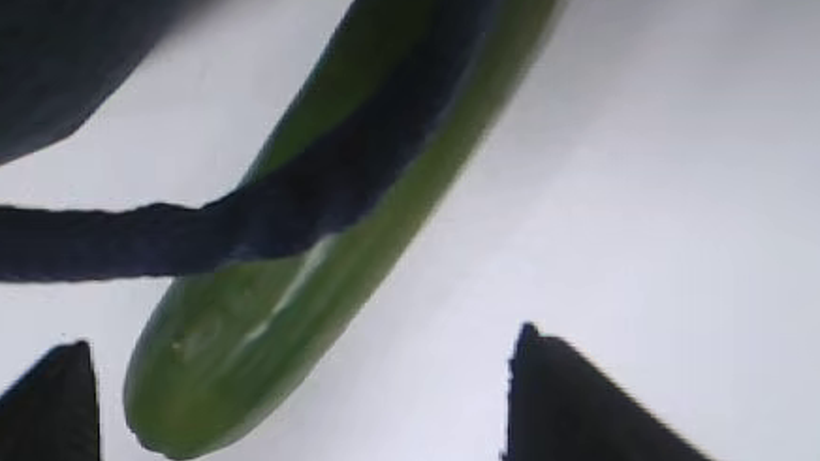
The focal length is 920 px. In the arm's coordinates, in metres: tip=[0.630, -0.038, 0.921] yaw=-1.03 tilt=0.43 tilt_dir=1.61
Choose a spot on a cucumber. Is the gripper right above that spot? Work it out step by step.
Cucumber: at (236, 335)
Spot straight below the gripper: (474, 202)
Error right in the picture: about -0.043 m
Error up in the picture: about -0.023 m
Picture right, in the arm's axes = (cos(yaw), sin(yaw)) = (cos(-1.03), sin(-1.03)) = (0.515, -0.857)
Picture up, in the arm's axes = (-sin(yaw), cos(yaw)) = (0.857, 0.515)
Move = error right * picture right + error up * picture up = -0.043 * (0.515, -0.857) + (-0.023) * (0.857, 0.515) = (-0.042, 0.025) m
Goal = tip + move = (0.630, -0.038) + (-0.042, 0.025) = (0.588, -0.013) m
Length of the move = sqrt((-0.042)^2 + 0.025^2) = 0.049 m
Lined up (within 0.02 m)? 0.049 >= 0.02, so no
